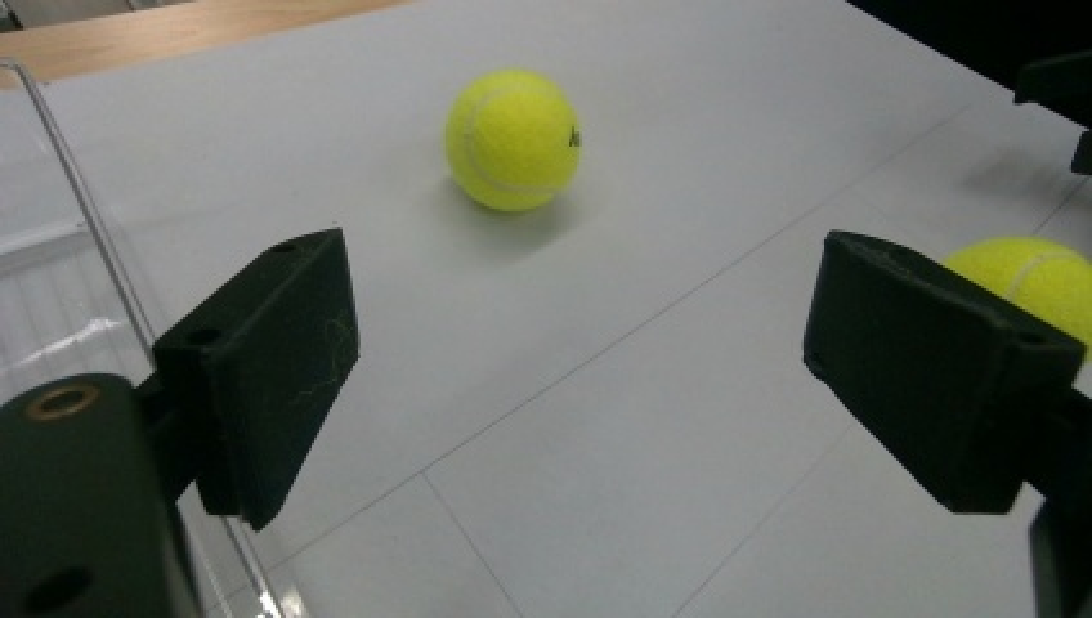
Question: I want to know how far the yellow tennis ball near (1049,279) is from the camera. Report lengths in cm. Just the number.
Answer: 22.6

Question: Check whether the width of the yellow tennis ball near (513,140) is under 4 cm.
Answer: Nope.

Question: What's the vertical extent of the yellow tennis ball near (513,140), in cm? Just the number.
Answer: 6.3

